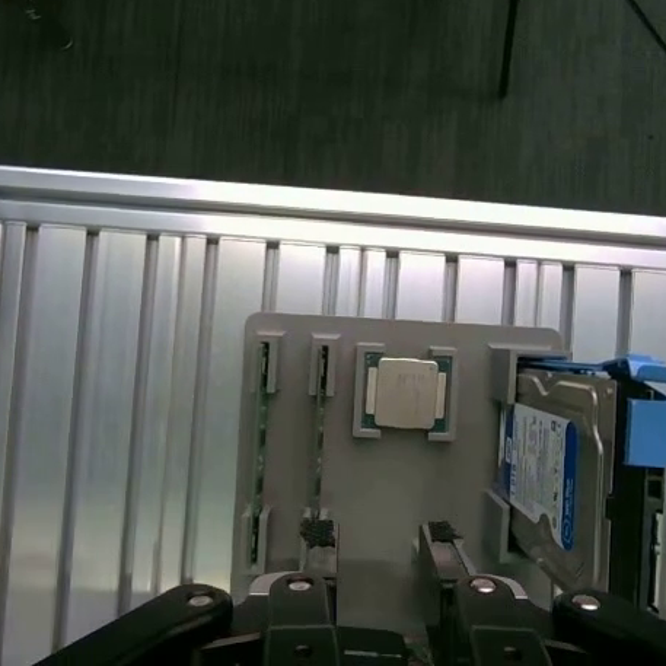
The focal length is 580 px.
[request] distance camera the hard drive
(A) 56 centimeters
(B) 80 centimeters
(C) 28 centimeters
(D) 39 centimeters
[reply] (C) 28 centimeters
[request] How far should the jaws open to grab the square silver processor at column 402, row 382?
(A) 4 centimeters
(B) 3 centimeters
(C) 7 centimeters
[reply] (A) 4 centimeters
